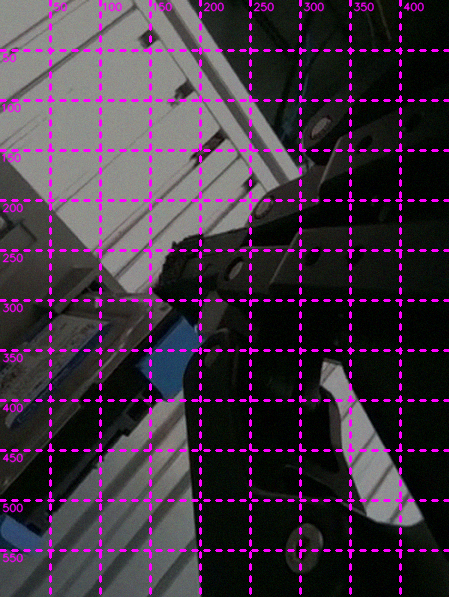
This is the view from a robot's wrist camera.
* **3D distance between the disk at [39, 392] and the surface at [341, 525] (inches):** 7.4
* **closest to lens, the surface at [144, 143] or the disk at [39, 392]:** disk at [39, 392]
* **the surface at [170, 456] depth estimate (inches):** 15.6
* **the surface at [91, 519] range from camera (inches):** 14.4
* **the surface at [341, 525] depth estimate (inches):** 2.7
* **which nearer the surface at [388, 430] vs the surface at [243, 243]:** surface at [388, 430]
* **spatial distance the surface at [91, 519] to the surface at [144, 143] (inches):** 9.8
